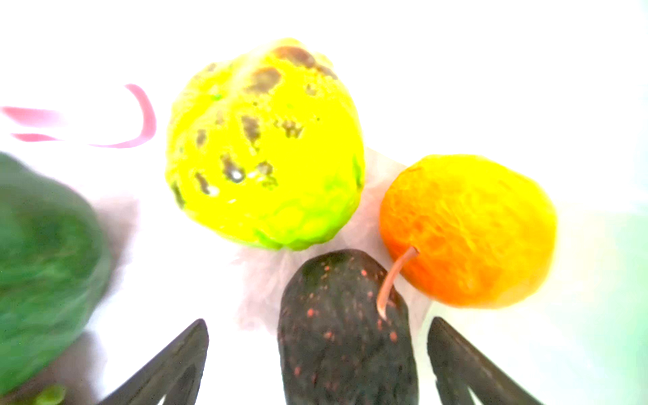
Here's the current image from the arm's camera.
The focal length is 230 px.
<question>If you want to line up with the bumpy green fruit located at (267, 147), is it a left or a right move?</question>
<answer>left</answer>
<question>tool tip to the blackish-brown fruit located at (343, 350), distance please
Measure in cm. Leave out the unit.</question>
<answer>2.6</answer>
